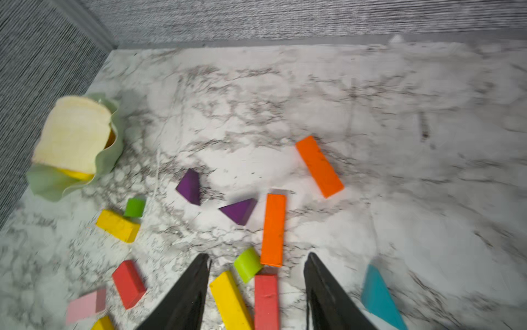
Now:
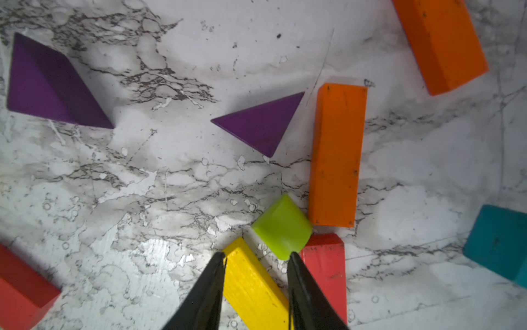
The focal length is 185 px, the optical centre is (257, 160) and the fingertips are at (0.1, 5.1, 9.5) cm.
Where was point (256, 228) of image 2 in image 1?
[234, 262]
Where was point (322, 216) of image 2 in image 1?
[264, 259]
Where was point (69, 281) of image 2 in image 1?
[150, 285]
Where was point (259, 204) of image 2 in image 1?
[239, 252]
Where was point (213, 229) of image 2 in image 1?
[216, 264]
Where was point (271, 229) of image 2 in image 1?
[240, 264]
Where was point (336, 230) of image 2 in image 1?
[278, 272]
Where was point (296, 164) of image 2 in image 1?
[258, 231]
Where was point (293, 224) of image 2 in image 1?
[249, 261]
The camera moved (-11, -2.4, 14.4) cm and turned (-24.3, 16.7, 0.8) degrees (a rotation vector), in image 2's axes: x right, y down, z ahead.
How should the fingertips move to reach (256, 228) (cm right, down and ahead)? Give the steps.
Match in image 1: (234, 262)
Lens distortion: small
Without the rotation = (234, 262) rotated by (24.3, -16.7, -0.8) degrees = (183, 179)
Shift in x = 183 − 256 = -73 px
Pixels from centre = 183 − 257 = -74 px
Depth = (focal length × move right − pixels from centre × move ahead) ÷ shift = (185 × (-11) − (-74) × 14.4) ÷ (-73) = (-2035 − (-1065.6)) ÷ (-73) = -969.4 ÷ (-73) = 13.3 cm
Right of the camera ≈ 0.0 cm
Down from the camera ≈ 4.5 cm
From the fingertips = (right, down, depth) − fingertips = (0.0, 4.5, 13.3) − (0.1, 5.1, 9.5) = (-0.1, -0.6, 3.8) cm
Between the fingers? no
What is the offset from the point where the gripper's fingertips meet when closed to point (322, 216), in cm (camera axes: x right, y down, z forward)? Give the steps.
Match in image 1: (264, 259)
Lens distortion: small
Without the rotation = (264, 259) rotated by (24.3, -16.7, -0.8) degrees = (211, 174)
Shift in x = 211 − 322 = -111 px
Pixels from centre = 211 − 257 = -46 px
Depth = (focal length × move right − pixels from centre × move ahead) ÷ shift = (185 × (-11) − (-46) × 14.4) ÷ (-111) = (-2035 − (-662.4)) ÷ (-111) = -1372.6 ÷ (-111) = 12.4 cm
Right of the camera ≈ 4.3 cm
Down from the camera ≈ 3.5 cm
From the fingertips = (right, down, depth) − fingertips = (4.3, 3.5, 12.4) − (0.1, 5.1, 9.5) = (4.2, -1.6, 2.9) cm
Between the fingers? no
